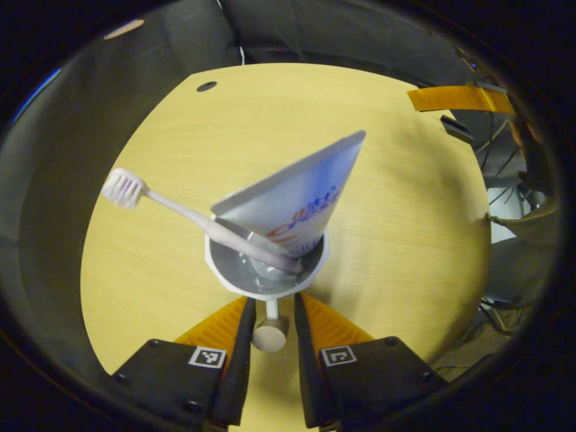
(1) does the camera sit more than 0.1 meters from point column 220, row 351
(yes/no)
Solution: no
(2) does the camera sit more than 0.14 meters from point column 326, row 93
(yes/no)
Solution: yes
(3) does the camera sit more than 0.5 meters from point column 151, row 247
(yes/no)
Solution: no
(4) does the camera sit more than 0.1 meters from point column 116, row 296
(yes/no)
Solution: yes
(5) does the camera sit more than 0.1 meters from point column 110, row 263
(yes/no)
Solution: yes
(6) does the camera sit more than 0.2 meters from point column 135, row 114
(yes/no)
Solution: yes
